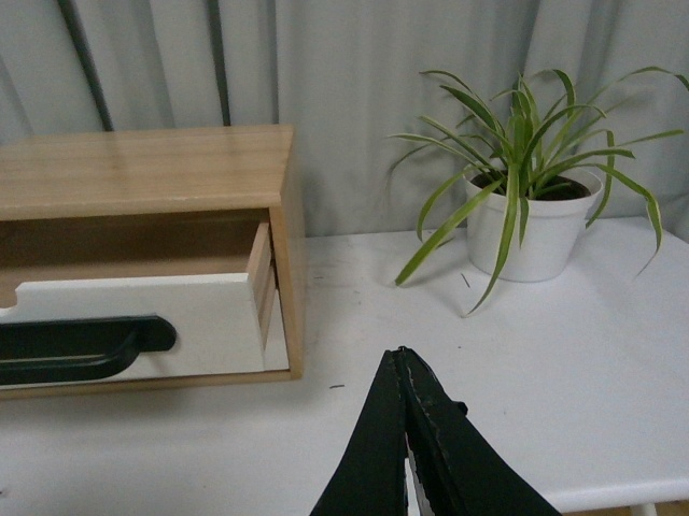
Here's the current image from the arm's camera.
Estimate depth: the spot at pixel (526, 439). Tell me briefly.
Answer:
It's roughly 15.2 inches from the lens.
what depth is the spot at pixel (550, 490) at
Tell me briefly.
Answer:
It's about 13.6 inches away.
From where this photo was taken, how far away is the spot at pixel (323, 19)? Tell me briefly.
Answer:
21.5 inches, roughly.
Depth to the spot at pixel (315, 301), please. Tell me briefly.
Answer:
Maybe 22.9 inches.
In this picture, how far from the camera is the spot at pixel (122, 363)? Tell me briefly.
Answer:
Close to 10.1 inches.
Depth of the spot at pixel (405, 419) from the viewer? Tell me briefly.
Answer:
3.2 inches, roughly.
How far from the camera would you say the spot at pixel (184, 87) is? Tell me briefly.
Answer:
About 21.9 inches from the camera.
